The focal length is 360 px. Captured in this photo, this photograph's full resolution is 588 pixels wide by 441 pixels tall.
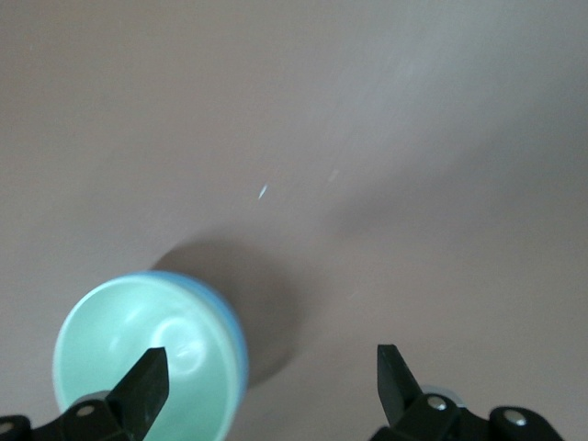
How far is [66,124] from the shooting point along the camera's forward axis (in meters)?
0.288

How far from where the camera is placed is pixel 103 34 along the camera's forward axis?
283 mm

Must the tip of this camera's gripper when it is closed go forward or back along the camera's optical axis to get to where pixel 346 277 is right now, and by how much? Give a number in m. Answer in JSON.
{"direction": "forward", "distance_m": 0.127}

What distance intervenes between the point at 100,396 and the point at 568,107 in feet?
1.152

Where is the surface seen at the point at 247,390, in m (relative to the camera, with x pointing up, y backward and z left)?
(-0.141, -0.297, 0.041)

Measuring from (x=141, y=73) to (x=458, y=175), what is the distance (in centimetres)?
26.6

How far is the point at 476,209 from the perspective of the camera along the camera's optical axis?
0.283 meters

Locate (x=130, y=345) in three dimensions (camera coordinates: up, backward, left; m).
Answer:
(-0.092, -0.262, 0.123)

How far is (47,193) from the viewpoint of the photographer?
0.292m

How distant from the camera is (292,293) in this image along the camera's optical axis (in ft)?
0.962

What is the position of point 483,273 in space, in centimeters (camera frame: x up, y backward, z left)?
(-4.2, -28.6, -15.2)

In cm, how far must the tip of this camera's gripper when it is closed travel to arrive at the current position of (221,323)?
8.8

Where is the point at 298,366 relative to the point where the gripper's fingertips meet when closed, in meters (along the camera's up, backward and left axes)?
(-0.061, -0.133, -0.012)

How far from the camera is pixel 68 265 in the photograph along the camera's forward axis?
0.296 metres

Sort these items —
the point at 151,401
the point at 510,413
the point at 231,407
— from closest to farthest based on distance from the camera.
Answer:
the point at 510,413 → the point at 151,401 → the point at 231,407

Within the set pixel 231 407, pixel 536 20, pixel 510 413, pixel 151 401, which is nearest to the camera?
pixel 510 413

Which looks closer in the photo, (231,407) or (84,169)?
(231,407)

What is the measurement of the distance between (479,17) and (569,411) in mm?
325

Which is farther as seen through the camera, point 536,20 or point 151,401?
point 536,20

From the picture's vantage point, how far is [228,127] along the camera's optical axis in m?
0.286

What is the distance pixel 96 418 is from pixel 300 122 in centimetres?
23.6

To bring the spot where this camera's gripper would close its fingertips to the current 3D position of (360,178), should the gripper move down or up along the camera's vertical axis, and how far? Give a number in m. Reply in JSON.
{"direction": "up", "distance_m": 0.094}

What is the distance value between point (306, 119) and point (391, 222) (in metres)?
0.107

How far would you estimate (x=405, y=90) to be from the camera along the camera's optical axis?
27.9 cm

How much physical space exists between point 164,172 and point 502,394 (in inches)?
13.12

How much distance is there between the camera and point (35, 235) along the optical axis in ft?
0.969
